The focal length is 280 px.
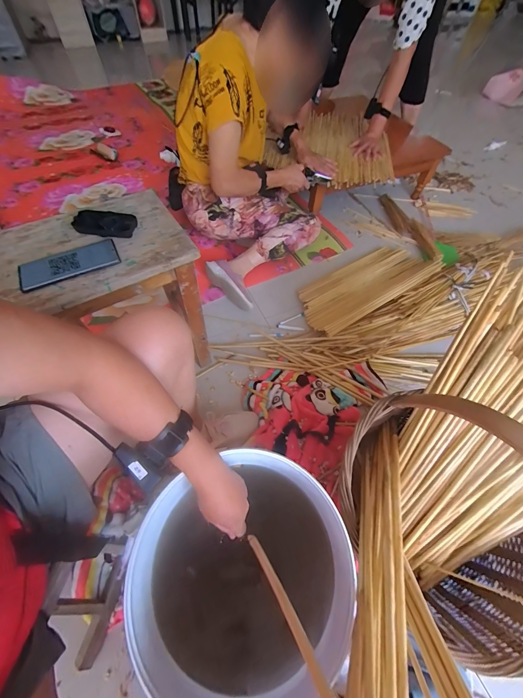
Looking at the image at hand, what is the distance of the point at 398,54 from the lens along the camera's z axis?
1016 mm

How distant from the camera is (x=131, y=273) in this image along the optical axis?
499 millimetres

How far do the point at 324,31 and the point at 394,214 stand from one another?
0.761 metres

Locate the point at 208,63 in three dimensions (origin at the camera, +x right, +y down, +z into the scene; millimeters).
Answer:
(-149, -801, 789)

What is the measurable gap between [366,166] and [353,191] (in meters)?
0.311

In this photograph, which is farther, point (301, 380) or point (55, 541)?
point (301, 380)

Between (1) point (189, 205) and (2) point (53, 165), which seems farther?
(2) point (53, 165)

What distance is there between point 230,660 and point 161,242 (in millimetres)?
666

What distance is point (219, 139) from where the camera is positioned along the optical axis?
864 mm

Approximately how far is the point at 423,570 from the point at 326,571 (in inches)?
9.77

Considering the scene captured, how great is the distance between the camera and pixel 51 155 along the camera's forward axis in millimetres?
1535

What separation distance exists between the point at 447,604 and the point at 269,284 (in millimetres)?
983

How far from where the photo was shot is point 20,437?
366 millimetres

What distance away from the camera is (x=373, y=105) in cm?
112.8

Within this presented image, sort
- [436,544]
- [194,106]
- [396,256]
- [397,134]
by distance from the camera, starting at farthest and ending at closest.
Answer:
[397,134], [396,256], [194,106], [436,544]

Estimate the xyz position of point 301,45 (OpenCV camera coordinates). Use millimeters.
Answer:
(165, -1244, 1151)

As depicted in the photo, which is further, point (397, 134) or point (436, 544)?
point (397, 134)

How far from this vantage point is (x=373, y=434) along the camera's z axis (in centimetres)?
66.5

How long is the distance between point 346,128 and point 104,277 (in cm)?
138.9

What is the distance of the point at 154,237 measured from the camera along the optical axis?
555mm

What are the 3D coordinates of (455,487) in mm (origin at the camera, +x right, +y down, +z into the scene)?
(350, 250, 507)

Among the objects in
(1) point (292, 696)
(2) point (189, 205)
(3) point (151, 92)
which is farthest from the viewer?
(3) point (151, 92)

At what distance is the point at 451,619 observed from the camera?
1.602 ft
